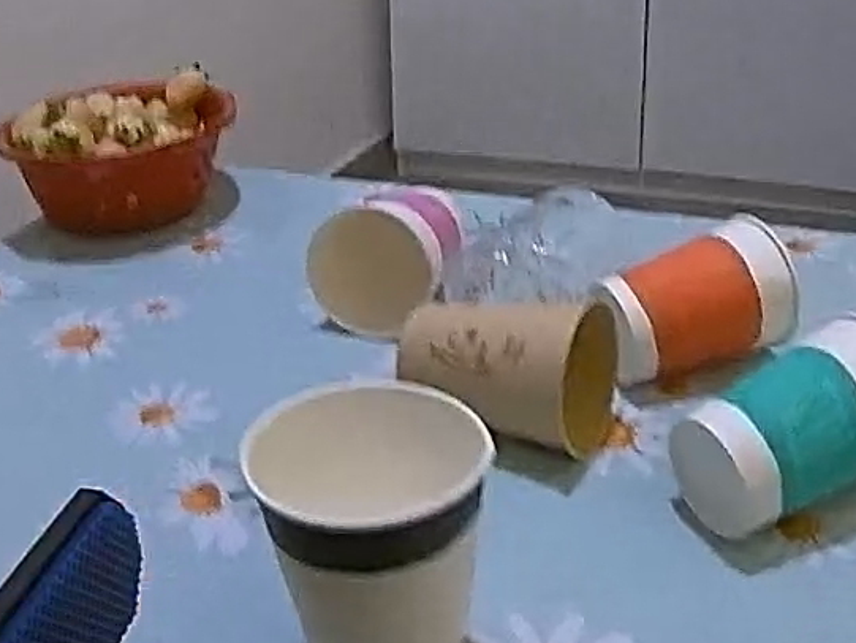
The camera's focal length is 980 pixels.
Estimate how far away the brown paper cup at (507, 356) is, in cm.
42.5
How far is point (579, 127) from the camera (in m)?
1.869
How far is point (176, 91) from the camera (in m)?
0.709
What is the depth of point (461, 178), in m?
1.979
